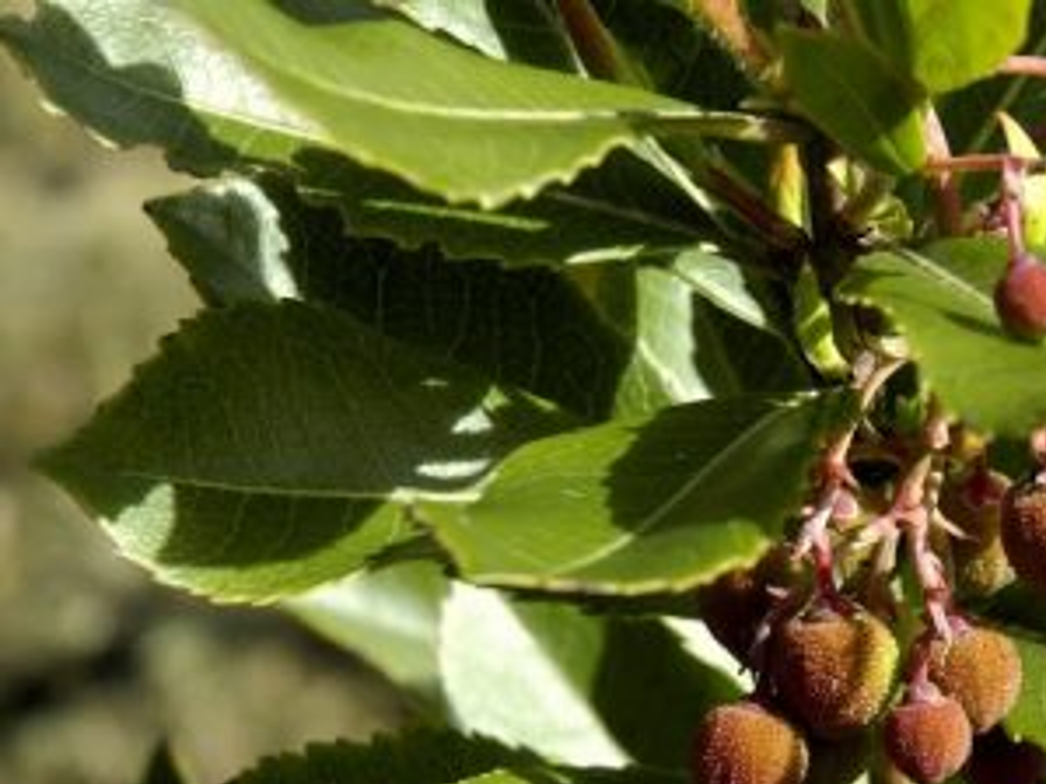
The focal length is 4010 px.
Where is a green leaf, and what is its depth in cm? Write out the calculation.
Location: (281, 449)
Edges: (61, 484), (543, 411)
Apparent span = sqrt((543 - 61)^2 + (484 - 411)^2) = 487 px
Actual span ≈ 4.4 cm
Distance from the camera = focal length * actual span / apparent span = 4010 * 4.4 / 487 = 36.2 cm
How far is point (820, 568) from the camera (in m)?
0.342
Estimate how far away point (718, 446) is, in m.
0.346
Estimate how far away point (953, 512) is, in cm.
35.8
